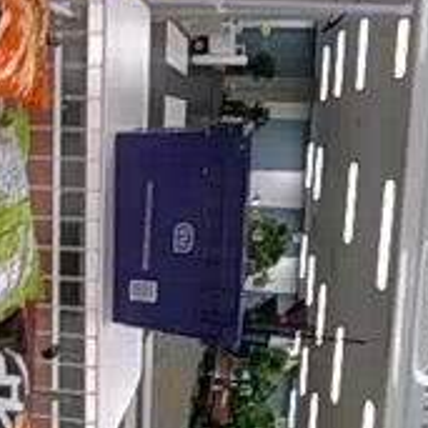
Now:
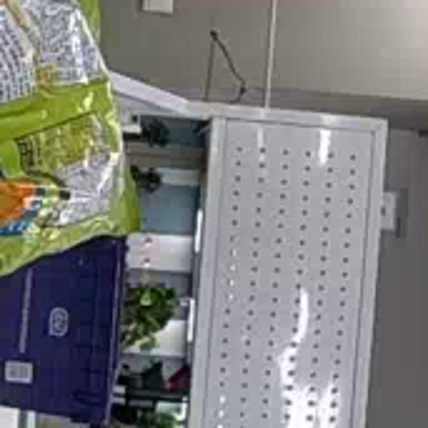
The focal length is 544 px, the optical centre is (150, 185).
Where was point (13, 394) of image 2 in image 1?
[138, 313]
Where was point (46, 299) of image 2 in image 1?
[169, 212]
